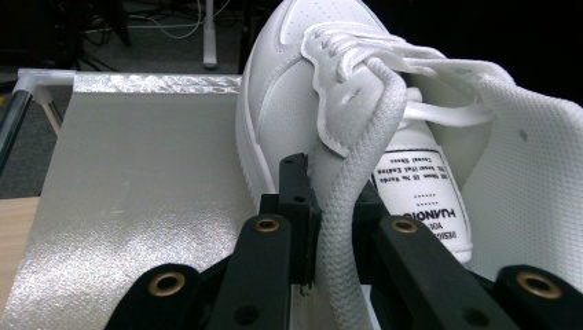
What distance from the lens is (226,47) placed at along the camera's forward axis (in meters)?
1.701

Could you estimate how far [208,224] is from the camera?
0.177 m

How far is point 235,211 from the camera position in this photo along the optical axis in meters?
0.187

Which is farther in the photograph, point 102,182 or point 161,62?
point 161,62

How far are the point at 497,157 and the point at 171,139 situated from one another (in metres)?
0.190

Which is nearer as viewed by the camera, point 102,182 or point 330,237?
point 330,237

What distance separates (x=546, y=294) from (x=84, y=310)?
171 mm

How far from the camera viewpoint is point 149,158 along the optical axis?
19.6cm

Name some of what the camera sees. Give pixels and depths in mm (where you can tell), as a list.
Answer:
- white sneaker [358, 117]
- silver shelf [129, 191]: 179 mm

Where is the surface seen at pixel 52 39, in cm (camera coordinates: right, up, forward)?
(-98.3, 51.9, 122.0)

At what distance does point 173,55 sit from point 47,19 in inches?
20.51

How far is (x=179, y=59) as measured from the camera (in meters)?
1.543

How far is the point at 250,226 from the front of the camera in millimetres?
72

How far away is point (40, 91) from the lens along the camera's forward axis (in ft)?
0.728

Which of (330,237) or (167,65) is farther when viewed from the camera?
(167,65)

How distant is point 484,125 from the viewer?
0.103m

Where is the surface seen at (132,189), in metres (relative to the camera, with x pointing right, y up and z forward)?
(-0.096, -0.015, 0.180)

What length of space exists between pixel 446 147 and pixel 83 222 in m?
0.186
